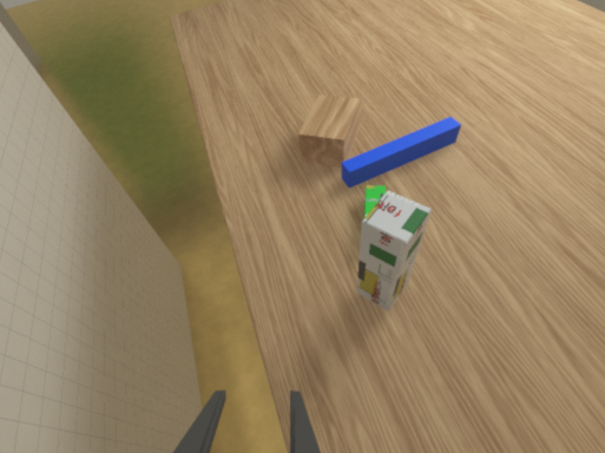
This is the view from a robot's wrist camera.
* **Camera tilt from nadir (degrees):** 38
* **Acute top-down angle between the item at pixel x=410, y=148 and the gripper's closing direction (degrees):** 24
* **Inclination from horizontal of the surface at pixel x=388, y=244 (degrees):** 90
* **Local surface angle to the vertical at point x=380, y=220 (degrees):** 90
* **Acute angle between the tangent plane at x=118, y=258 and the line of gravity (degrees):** 0
